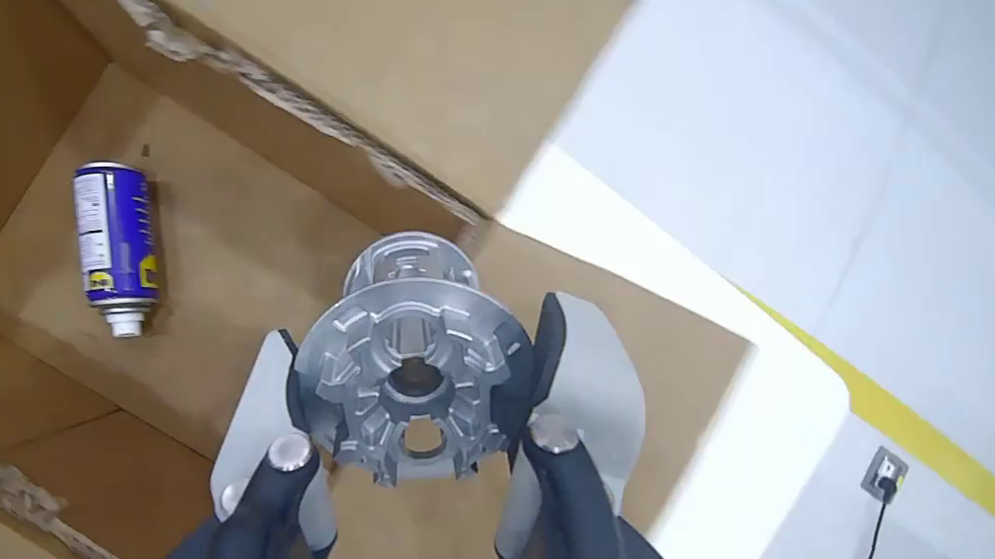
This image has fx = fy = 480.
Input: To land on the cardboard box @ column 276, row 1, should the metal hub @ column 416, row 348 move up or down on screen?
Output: Up
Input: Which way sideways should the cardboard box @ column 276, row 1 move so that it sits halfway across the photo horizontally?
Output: Right
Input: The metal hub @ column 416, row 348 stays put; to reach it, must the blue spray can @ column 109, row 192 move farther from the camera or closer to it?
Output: Closer
